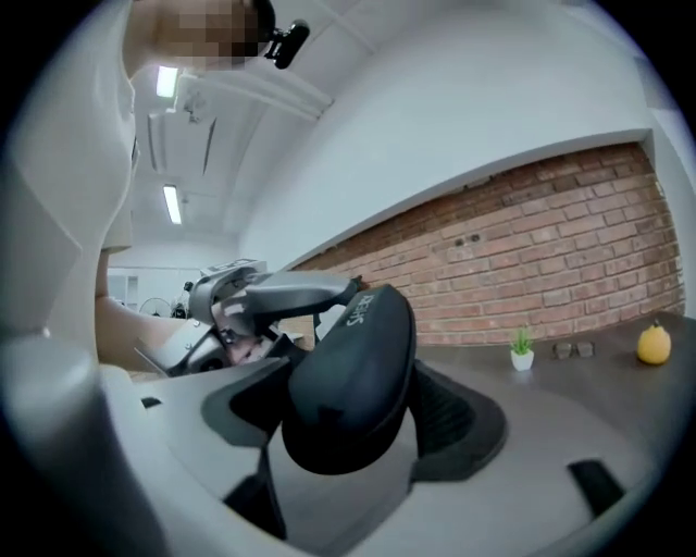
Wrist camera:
Operator: Looking at this photo, what's the depth of the spot at pixel x=286, y=231?
[A] 1.50 metres
[B] 0.56 metres
[C] 0.92 metres
Robot: A
Operator: Please estimate how far the spot at pixel x=345, y=229 lies from the spot at pixel x=488, y=240.
[A] 2.64 metres
[B] 1.38 metres
[C] 0.72 metres
Robot: C
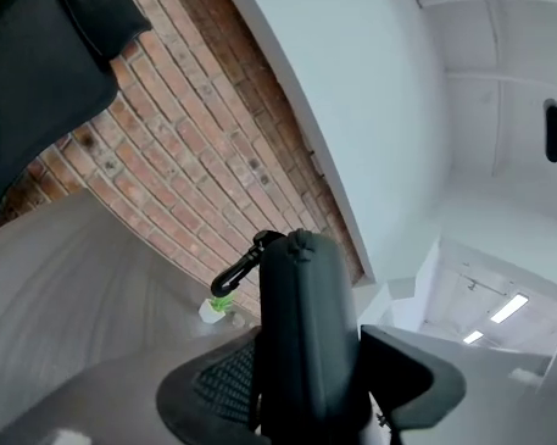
Operator: Looking at this photo, what's the depth of the spot at pixel x=187, y=116?
[A] 1.03 metres
[B] 0.51 metres
Robot: B
Operator: Please estimate how far the spot at pixel x=391, y=252 lies from the spot at pixel x=452, y=145.
[A] 3.16 metres
[B] 1.52 metres
[C] 6.58 metres
[D] 0.73 metres
Robot: B
